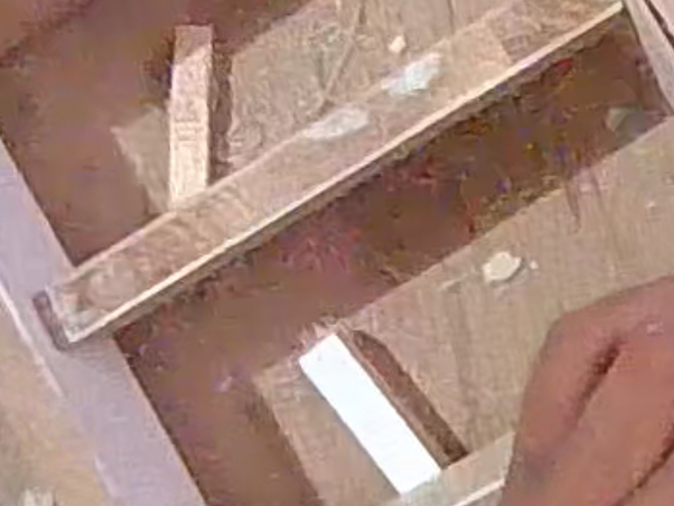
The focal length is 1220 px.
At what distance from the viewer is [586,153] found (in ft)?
1.213

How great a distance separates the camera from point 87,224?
0.394 meters

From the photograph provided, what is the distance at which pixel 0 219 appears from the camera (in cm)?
35.7

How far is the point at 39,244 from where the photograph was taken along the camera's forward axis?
14.56 inches

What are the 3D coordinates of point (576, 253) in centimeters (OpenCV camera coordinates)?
(7.4, 0.0, 37.5)

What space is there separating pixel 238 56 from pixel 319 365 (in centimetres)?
9.8

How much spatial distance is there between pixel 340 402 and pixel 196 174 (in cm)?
8.3

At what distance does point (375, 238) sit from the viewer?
0.381 metres

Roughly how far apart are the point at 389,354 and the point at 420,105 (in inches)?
3.63

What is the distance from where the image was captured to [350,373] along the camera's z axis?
1.220 ft

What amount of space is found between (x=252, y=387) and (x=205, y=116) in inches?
3.44

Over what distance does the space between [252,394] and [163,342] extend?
0.033 meters

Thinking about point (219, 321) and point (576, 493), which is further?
point (219, 321)

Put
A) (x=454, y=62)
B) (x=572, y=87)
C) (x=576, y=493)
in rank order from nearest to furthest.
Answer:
1. (x=576, y=493)
2. (x=454, y=62)
3. (x=572, y=87)

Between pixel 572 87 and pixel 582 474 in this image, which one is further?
pixel 572 87

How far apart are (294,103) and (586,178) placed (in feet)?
0.306

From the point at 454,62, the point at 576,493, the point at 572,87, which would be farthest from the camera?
the point at 572,87

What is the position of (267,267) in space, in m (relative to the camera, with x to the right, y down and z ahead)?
(-0.022, 0.004, 0.385)

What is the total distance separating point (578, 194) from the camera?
0.372 metres

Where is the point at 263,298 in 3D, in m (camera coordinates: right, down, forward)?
(-0.023, 0.014, 0.387)

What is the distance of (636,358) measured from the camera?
0.272 metres

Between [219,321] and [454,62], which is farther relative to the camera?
[219,321]

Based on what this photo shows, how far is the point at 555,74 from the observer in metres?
0.366
